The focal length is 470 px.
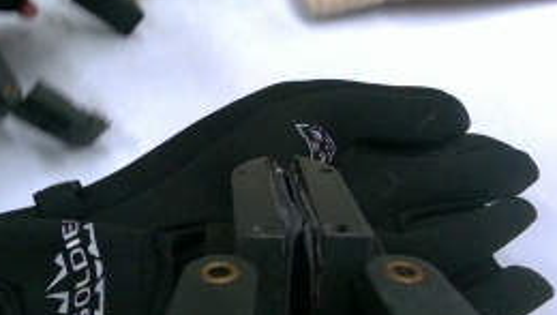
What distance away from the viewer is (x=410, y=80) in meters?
0.276

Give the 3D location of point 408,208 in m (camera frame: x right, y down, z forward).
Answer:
(0.051, 0.020, 0.188)

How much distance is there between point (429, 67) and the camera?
28.3 cm

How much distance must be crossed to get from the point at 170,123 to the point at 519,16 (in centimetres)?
23.6

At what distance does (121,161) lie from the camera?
0.755 ft

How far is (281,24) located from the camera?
303 millimetres

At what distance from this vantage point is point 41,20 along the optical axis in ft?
0.969

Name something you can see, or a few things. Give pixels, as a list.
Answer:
- black glove (388,129)

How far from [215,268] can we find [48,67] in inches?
9.74

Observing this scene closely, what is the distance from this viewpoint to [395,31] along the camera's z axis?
30.3 centimetres

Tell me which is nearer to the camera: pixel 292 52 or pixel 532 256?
pixel 532 256

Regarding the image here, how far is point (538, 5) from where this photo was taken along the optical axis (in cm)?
32.5

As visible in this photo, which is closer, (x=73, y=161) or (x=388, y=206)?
(x=388, y=206)

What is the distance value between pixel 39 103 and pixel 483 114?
8.89 inches

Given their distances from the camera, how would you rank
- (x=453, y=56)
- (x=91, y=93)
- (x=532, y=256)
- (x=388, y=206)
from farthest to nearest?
1. (x=453, y=56)
2. (x=91, y=93)
3. (x=532, y=256)
4. (x=388, y=206)

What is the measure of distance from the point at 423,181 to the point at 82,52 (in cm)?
21.1

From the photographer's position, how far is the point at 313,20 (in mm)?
307

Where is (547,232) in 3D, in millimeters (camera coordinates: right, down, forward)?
(120, 34, 217)
